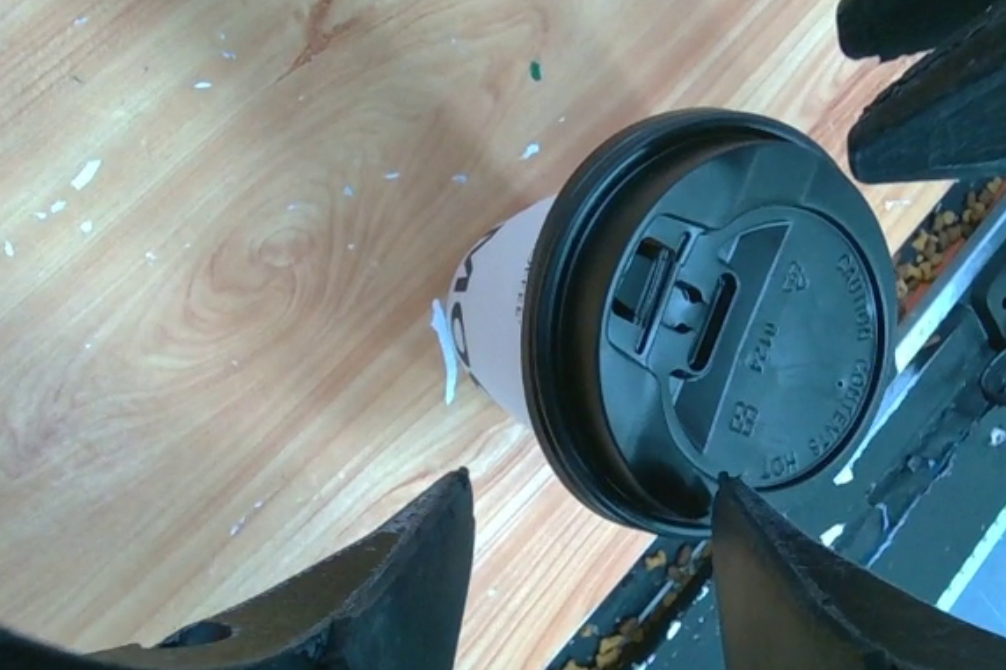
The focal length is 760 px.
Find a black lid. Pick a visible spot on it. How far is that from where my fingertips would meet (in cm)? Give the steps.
Where the fingertips would meet: pixel (592, 490), depth ≈ 14.9 cm
Black lid: pixel (713, 301), depth ≈ 14.8 cm
Forward = object depth - fingertip depth = 14.8 - 14.9 = -0.1 cm
Right of the fingertips ≈ 2.3 cm
Down from the fingertips ≈ -3.7 cm
Distance = sqrt(forward^2 + right^2 + down^2) = sqrt((-0.1)^2 + 2.3^2 + (-3.7)^2) = 4.4 cm
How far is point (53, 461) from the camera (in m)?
0.202
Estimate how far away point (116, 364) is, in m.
0.205
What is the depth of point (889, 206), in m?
0.325
